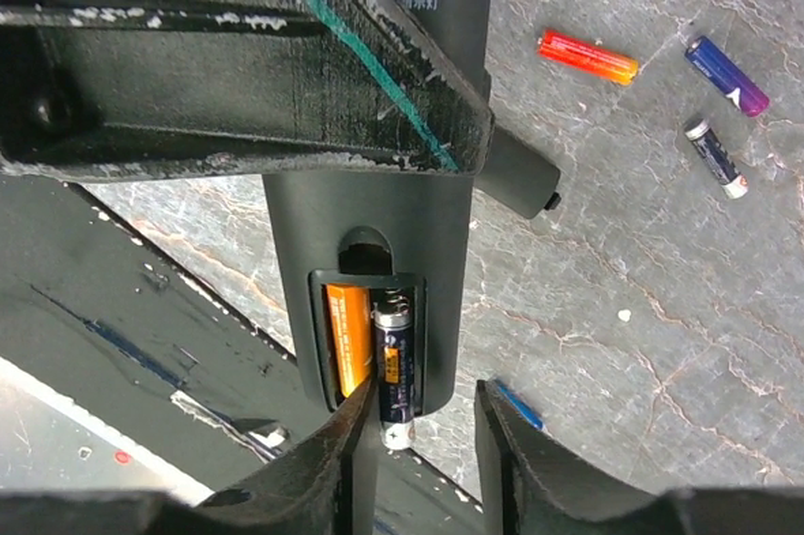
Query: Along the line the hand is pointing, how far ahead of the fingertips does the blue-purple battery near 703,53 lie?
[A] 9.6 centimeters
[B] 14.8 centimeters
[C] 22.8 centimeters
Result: B
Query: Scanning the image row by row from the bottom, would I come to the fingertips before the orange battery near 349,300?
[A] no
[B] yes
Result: B
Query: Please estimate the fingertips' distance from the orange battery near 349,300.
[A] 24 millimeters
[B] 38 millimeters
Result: B
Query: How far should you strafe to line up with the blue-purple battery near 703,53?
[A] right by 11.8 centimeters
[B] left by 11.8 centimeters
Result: A
